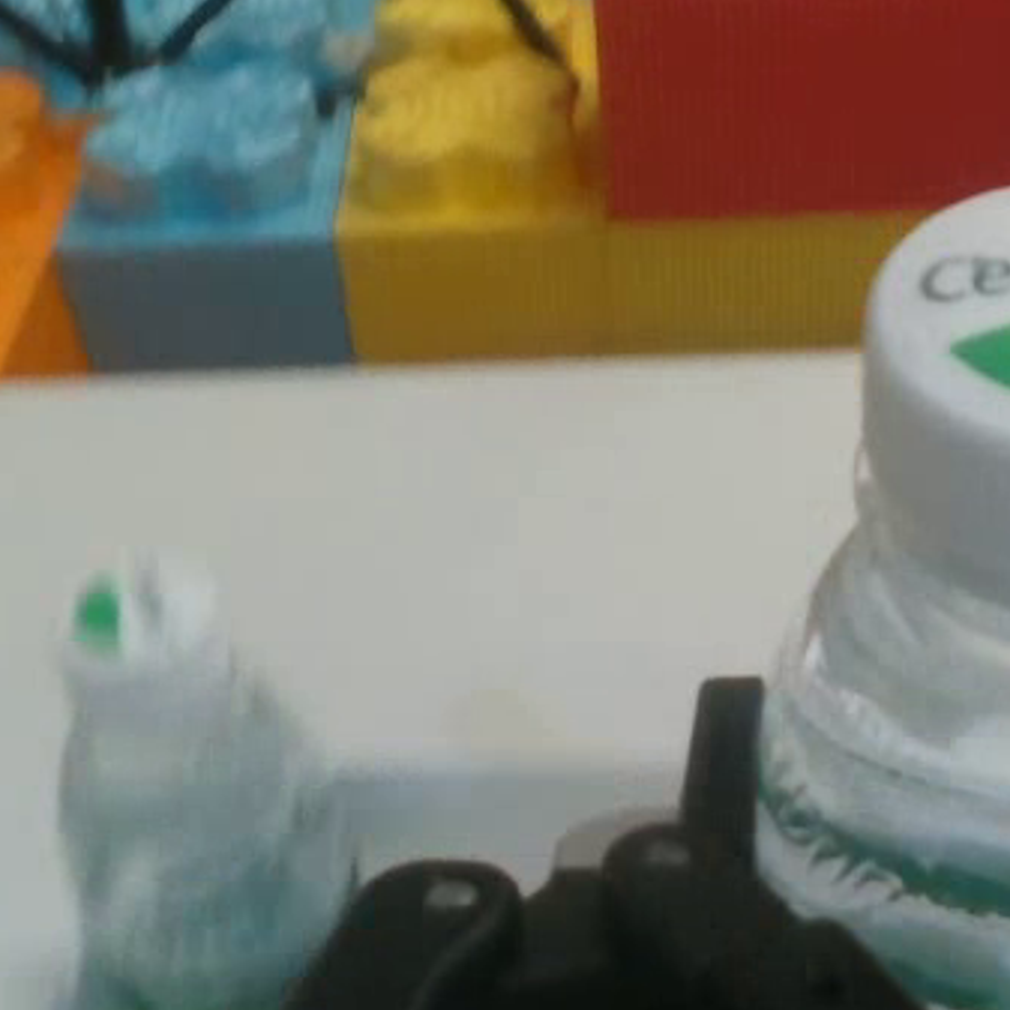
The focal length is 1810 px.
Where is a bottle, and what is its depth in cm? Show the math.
Location: (205, 825)
Opposite edges: (65, 854), (342, 800)
Size in the image = √((342 - 65)² + (854 - 800)²) = 282 px
Physical size ≈ 5.9 cm
Depth = focal length · physical size / size in the image = 1810 · 5.9 / 282 = 37.9 cm
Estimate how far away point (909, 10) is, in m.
0.913
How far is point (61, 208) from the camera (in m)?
1.009
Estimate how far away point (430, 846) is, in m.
0.489
